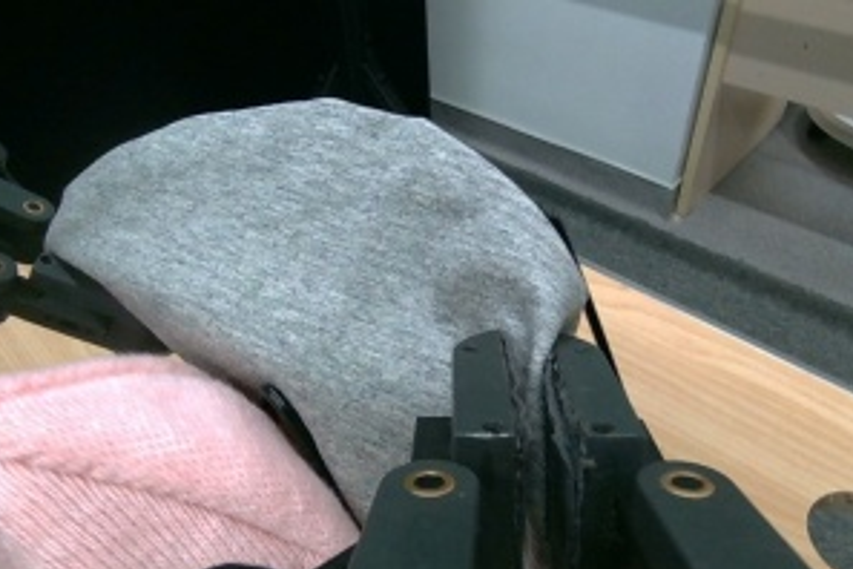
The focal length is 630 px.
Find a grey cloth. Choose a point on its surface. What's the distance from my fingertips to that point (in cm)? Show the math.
Where the fingertips would meet: pixel (519, 381), depth ≈ 11.2 cm
Grey cloth: pixel (311, 239), depth ≈ 13.7 cm
Forward = object depth - fingertip depth = 13.7 - 11.2 = 2.5 cm
Right of the fingertips ≈ -4.3 cm
Down from the fingertips ≈ -2.9 cm
Distance = sqrt(forward^2 + right^2 + down^2) = sqrt(2.5^2 + (-4.3)^2 + (-2.9)^2) = 5.8 cm
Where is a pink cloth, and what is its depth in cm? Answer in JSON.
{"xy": [101, 478], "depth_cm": 10.6}
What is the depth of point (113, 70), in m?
1.206
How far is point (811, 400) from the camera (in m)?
0.346
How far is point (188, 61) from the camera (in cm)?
128.9
